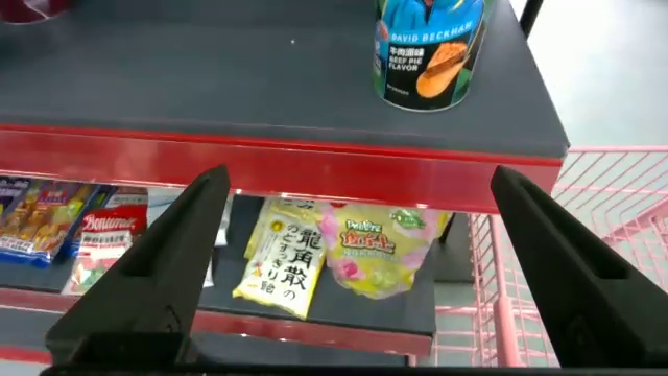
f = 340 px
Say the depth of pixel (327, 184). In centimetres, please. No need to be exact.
~22 cm.

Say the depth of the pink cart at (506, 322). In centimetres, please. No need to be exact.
~34 cm.

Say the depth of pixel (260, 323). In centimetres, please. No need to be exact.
~57 cm.

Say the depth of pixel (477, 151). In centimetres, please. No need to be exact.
~21 cm.

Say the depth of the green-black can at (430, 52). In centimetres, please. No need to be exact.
~19 cm.

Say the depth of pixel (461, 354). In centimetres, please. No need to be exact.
~97 cm.

